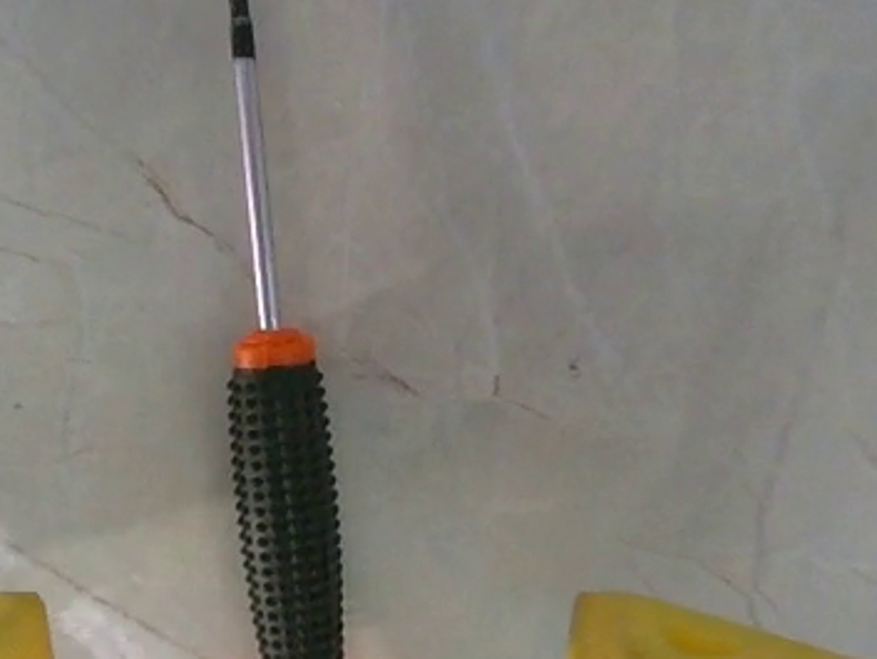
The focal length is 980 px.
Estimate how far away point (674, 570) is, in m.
0.133
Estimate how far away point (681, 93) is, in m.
0.128
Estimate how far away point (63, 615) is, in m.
0.138
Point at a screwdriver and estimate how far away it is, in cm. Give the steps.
Position in the image: (284, 476)
Opposite edges: (230, 413), (324, 405)
Size in the image = √((324 - 230)² + (413 - 405)²) = 94 px
Real size ≈ 1.2 cm
Depth = focal length · real size / size in the image = 980 · 1.2 / 94 = 12.5 cm
